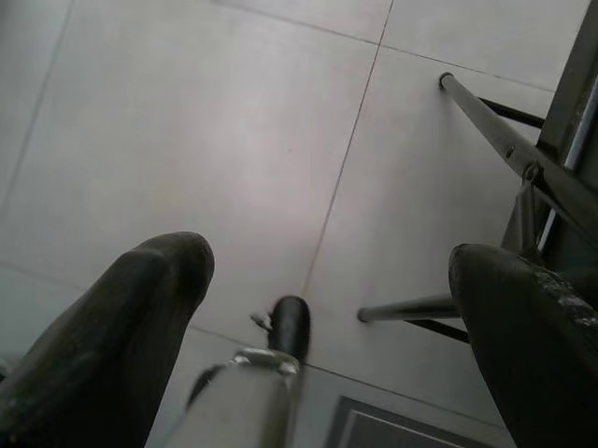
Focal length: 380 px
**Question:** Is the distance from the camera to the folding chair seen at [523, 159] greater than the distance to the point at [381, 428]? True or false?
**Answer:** false

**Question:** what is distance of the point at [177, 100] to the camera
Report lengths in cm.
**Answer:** Looks like 66.4 cm.

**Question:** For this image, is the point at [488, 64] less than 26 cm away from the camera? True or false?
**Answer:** false

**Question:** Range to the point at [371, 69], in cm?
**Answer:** It's about 65.3 cm away.

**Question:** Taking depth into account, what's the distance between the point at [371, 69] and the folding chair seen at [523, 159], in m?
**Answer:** Around 0.406 m, point to point.

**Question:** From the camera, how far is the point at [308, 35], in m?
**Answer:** Roughly 0.657 m from the viewpoint.

